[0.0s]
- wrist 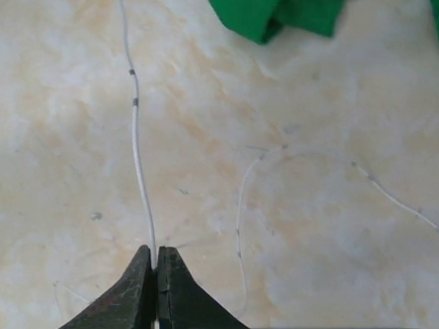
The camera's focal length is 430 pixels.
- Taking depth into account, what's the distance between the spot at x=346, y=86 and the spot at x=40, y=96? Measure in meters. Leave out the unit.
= 0.219
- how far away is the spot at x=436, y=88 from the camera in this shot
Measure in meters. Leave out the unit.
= 0.279
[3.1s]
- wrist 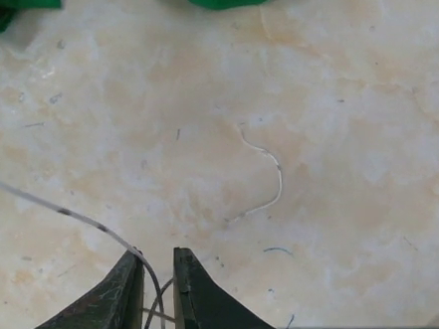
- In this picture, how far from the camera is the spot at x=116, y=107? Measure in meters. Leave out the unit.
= 0.299
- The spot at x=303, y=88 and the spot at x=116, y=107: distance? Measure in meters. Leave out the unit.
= 0.128
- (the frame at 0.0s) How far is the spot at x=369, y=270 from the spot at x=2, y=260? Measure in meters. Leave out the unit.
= 0.255
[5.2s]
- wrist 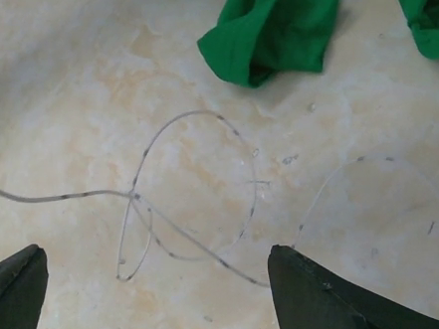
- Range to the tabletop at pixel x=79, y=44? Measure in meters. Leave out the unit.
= 0.442
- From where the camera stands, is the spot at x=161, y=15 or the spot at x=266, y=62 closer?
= spot at x=266, y=62
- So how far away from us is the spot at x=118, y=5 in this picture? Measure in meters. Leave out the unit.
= 0.436
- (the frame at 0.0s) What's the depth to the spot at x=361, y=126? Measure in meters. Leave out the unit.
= 0.282
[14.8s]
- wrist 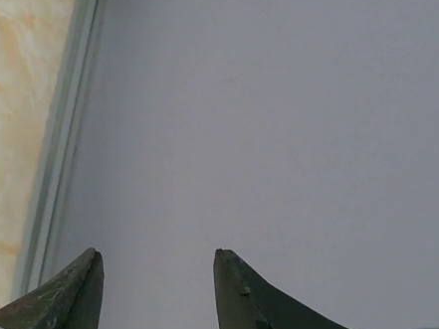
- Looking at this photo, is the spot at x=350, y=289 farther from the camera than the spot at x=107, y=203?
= No.
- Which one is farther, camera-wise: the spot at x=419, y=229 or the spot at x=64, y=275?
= spot at x=419, y=229
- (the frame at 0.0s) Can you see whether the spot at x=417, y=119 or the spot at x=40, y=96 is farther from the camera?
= spot at x=40, y=96
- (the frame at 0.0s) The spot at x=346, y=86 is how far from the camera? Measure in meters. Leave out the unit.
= 0.287
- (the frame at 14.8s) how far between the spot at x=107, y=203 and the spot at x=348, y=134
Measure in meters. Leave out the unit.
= 0.232
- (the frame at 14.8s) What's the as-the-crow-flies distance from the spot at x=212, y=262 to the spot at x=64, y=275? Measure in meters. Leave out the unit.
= 0.254
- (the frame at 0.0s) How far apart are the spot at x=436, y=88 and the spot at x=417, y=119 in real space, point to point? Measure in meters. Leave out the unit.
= 0.022
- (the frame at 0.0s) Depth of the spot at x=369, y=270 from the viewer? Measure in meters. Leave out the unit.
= 0.267
